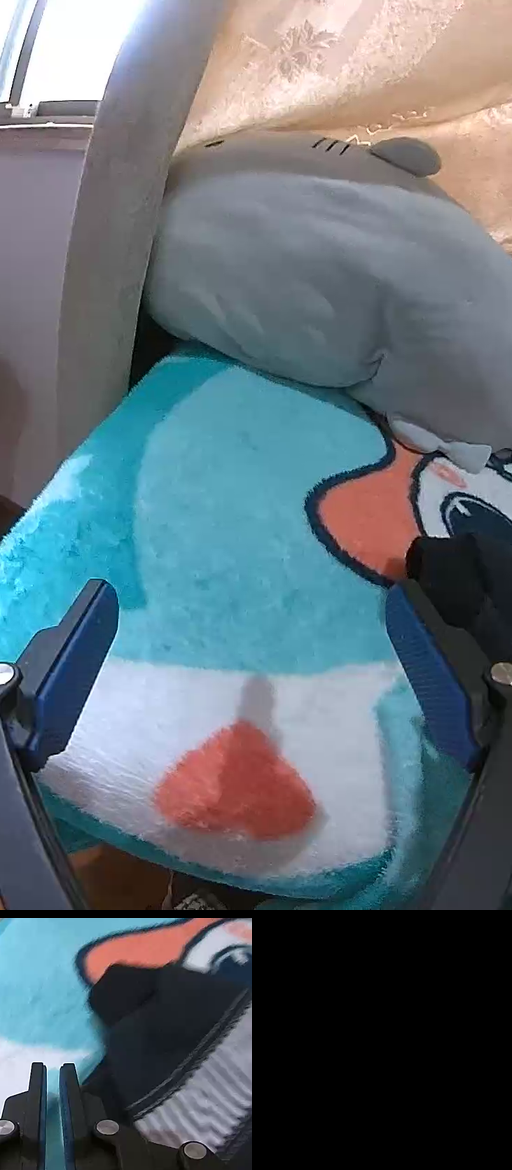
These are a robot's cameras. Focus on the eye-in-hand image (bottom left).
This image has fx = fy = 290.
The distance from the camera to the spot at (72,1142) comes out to 8.2 cm.
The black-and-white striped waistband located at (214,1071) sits 15.5 cm from the camera.
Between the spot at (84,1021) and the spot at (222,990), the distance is 9.9 cm.
